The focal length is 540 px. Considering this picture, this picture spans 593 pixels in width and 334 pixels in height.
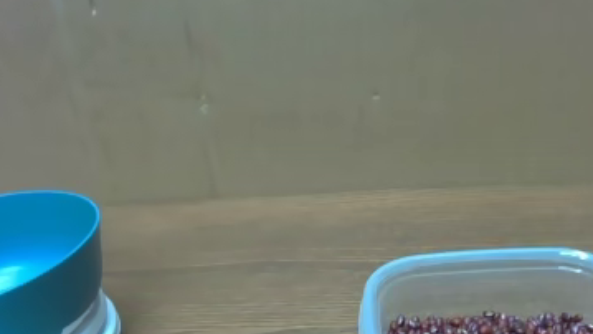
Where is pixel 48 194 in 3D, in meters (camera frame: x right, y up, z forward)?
(-0.188, -0.022, 0.423)

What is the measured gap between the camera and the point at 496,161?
599 mm

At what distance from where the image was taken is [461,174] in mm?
610

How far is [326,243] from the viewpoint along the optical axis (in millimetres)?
518

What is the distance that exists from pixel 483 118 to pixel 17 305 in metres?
0.47

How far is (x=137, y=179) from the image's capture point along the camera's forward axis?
0.66m

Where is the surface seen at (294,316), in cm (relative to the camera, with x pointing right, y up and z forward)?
(-0.1, -11.7, 41.4)

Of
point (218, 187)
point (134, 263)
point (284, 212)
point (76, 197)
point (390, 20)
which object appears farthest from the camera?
point (218, 187)

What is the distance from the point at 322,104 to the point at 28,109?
1.102 feet

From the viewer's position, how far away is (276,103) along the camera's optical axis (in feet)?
1.98

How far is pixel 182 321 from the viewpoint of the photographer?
1.399 ft

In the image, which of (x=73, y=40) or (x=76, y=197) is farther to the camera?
(x=73, y=40)

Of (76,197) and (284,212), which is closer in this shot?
(76,197)

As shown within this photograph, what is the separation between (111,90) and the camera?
61.9 cm

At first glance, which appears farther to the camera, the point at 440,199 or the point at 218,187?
the point at 218,187

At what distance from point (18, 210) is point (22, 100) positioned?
252 millimetres

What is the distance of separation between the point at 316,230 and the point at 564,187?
28.7 centimetres

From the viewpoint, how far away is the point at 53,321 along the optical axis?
12.89 inches

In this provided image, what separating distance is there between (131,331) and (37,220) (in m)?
0.11

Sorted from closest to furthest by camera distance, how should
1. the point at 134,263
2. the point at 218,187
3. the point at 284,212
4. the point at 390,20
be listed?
the point at 134,263 < the point at 390,20 < the point at 284,212 < the point at 218,187

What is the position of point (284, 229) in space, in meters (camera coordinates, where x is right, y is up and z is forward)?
(-0.011, -0.065, 0.558)

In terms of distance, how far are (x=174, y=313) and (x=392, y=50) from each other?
33.9 centimetres

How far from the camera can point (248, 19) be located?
57.4 cm
